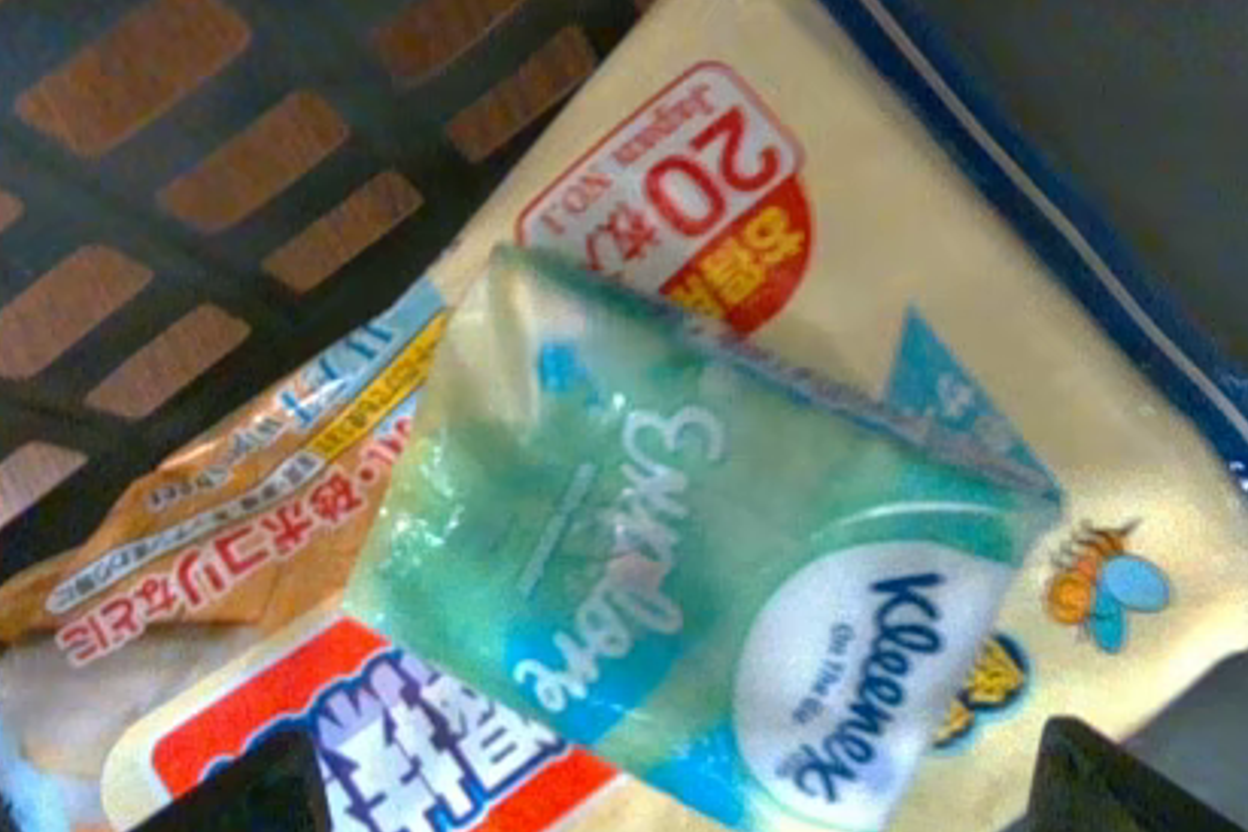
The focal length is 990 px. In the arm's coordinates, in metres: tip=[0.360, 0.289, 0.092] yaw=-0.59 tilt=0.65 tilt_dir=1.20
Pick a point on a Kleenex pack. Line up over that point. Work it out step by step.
Kleenex pack: pixel (715, 581)
Going straight down, the gripper lands at: (700, 754)
Gap right in the picture ≈ 0.002 m
Gap up in the picture ≈ 0.020 m
Picture right, in the arm's axes = (cos(yaw), sin(yaw)) = (cos(-0.59), sin(-0.59)) = (0.831, -0.556)
Picture up, in the arm's axes = (-sin(yaw), cos(yaw)) = (0.556, 0.831)
Move = gap right * picture right + gap up * picture up = 0.002 * (0.831, -0.556) + 0.020 * (0.556, 0.831) = (0.013, 0.016) m
Target = tip + move = (0.360, 0.289) + (0.013, 0.016) = (0.373, 0.305) m
Length of the move = sqrt(0.013^2 + 0.016^2) = 0.021 m
Lined up to begin with (within 0.02 m)? 0.021 >= 0.02, so no
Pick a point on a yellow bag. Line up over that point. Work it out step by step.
Yellow bag: pixel (1164, 453)
Going straight down, the gripper lands at: (700, 754)
Gap right in the picture ≈ 0.061 m
Gap up in the picture ≈ 0.038 m
Picture right, in the arm's axes = (cos(yaw), sin(yaw)) = (cos(-0.59), sin(-0.59)) = (0.831, -0.556)
Picture up, in the arm's axes = (-sin(yaw), cos(yaw)) = (0.556, 0.831)
Move = gap right * picture right + gap up * picture up = 0.061 * (0.831, -0.556) + 0.038 * (0.556, 0.831) = (0.072, -0.002) m
Target = tip + move = (0.360, 0.289) + (0.072, -0.002) = (0.432, 0.287) m
Length of the move = sqrt(0.072^2 + (-0.002)^2) = 0.072 m
Lined up to begin with (within 0.02 m)? 0.072 >= 0.02, so no
